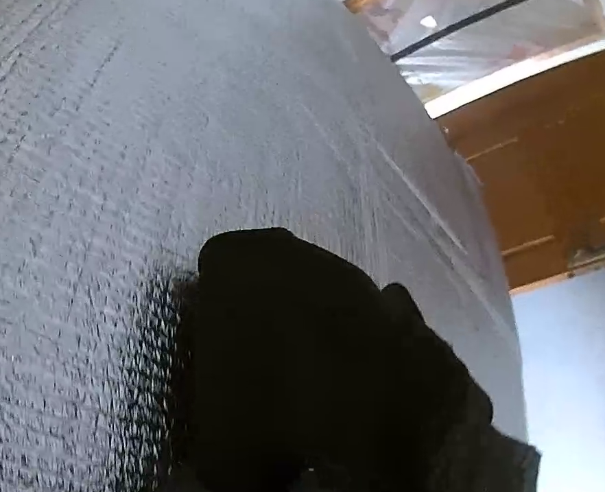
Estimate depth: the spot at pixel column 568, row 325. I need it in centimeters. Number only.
129.7
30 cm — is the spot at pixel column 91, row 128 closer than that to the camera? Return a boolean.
true
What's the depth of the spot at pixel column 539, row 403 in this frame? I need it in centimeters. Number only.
123.5
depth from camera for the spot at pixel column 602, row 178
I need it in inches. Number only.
48.2
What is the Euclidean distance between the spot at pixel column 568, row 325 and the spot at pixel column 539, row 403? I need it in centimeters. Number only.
30.2
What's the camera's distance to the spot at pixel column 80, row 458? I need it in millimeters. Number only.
85
